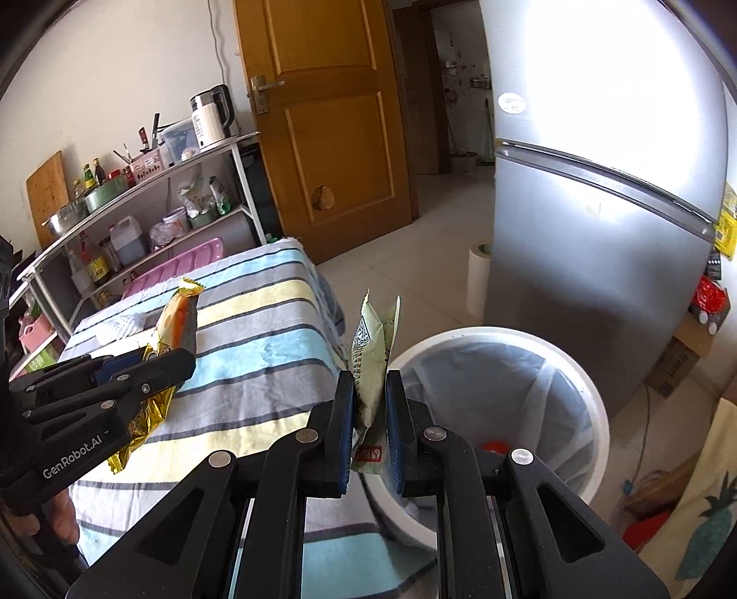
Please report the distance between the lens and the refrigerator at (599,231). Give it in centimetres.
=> 35.5
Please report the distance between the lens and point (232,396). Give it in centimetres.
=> 23.1
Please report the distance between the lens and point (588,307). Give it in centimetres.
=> 43.8
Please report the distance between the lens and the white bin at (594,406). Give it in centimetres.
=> 19.7
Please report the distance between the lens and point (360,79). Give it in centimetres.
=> 104.0
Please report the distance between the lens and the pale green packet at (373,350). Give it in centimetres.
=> 12.2
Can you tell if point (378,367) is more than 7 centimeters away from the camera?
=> Yep
